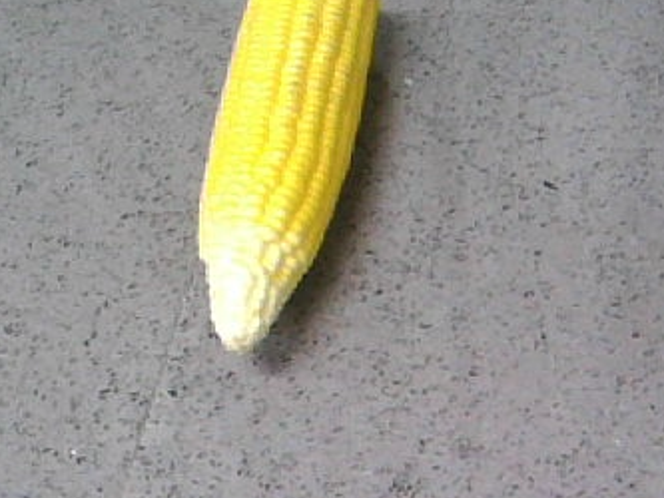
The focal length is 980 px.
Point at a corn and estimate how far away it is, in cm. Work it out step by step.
Pixel: (284, 132)
Endpoints: (216, 126), (349, 155)
Span in the image = sqrt((349 - 216)^2 + (155 - 126)^2) = 136 px
Physical span: about 4.4 cm
Depth = focal length * physical span / span in the image = 980 * 4.4 / 136 = 31.7 cm
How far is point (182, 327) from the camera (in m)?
0.332
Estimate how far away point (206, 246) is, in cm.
30.9
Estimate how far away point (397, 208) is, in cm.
35.9
